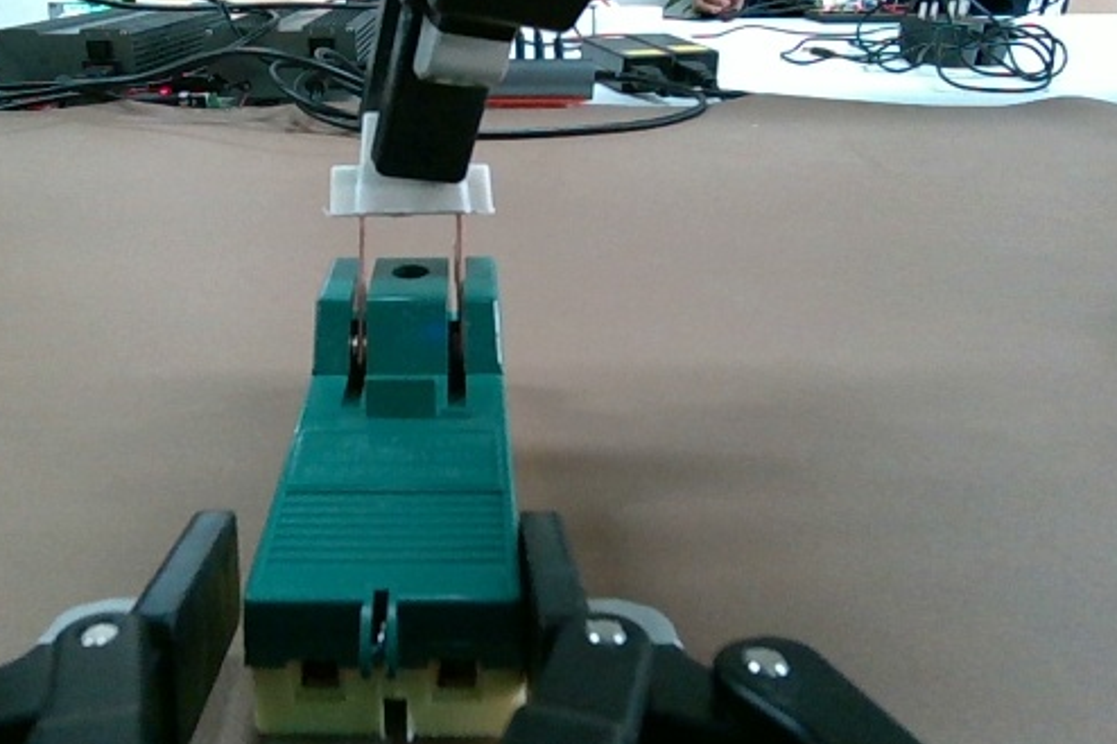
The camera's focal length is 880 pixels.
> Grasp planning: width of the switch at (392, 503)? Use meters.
Looks like 0.043 m.
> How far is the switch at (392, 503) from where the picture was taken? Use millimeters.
Somewhere near 153 mm.
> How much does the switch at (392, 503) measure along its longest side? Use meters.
It measures roughly 0.089 m.
